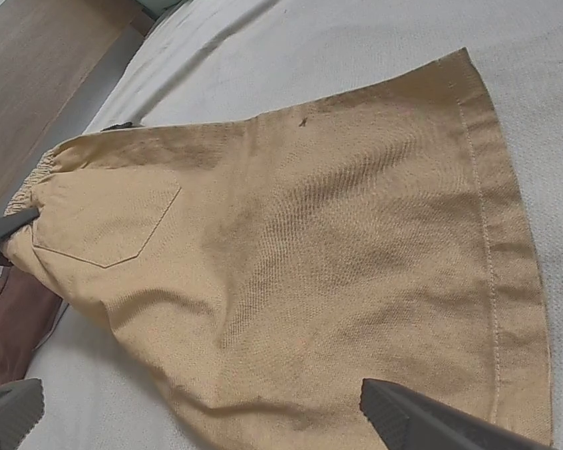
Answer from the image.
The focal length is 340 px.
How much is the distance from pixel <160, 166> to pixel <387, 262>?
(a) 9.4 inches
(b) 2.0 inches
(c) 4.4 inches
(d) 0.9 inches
a
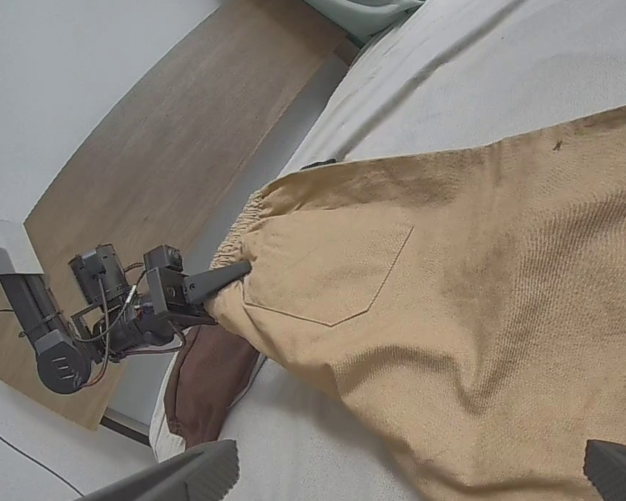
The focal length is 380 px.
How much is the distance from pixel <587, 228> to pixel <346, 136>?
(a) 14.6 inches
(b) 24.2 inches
b
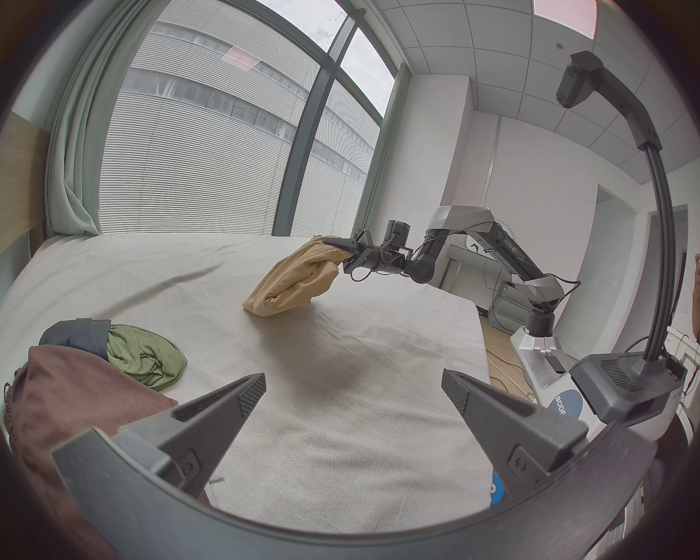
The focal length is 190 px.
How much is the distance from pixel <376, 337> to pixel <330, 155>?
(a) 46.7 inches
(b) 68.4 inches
b
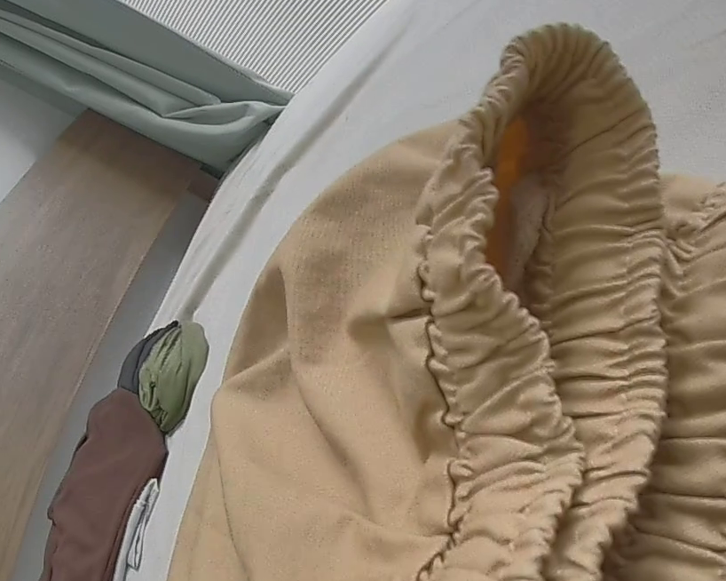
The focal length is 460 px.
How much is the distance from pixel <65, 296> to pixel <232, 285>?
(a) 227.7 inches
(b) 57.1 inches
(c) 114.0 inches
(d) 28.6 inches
d
